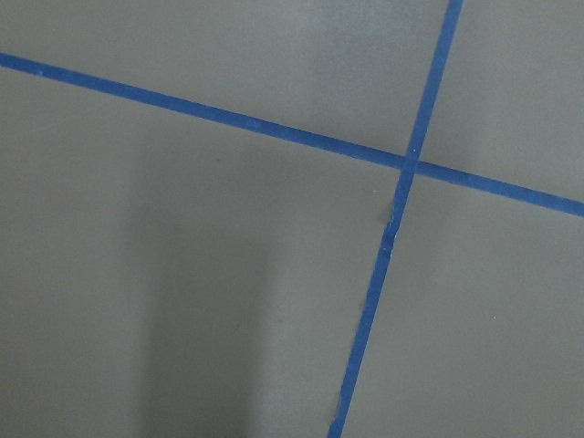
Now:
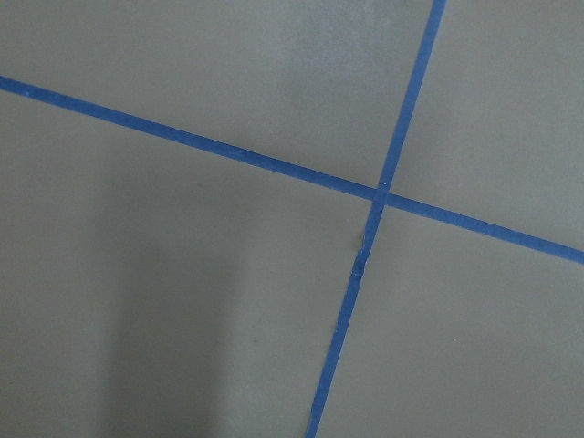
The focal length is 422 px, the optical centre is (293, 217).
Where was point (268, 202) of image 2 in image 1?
[289, 174]
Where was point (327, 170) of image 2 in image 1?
[350, 138]
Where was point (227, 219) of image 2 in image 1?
[247, 194]
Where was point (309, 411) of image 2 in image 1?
[339, 392]
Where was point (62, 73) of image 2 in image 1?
[73, 49]
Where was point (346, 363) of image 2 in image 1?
[376, 343]
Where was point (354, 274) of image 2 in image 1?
[383, 248]
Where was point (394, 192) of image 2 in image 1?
[424, 160]
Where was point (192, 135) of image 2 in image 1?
[208, 107]
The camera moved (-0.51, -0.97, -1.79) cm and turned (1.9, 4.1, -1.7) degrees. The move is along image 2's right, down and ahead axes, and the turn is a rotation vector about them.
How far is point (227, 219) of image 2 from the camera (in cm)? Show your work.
Same point in image 1: (247, 194)
Lens distortion: small
With the camera's turn undone = (247, 194) rotated by (-1.9, -4.1, 1.7) degrees = (217, 206)
Parallax in y = 206 - 219 = -13 px
Pixels from centre = 206 - 217 = -11 px
Depth = (focal length * move down - pixels from centre * move ahead) / parallax = (422 * (-0.97) - (-11) * (-1.79)) / (-13) = (-409.34 - 19.69) / (-13) = -429.03 / (-13) = 33.0 cm
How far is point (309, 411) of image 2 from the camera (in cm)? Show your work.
Same point in image 1: (339, 392)
Lens distortion: small
With the camera's turn undone = (339, 392) rotated by (-1.9, -4.1, 1.7) degrees = (304, 409)
Parallax in x = 304 - 309 = -5 px, too small to triangulate
Estimated depth: about 33.9 cm
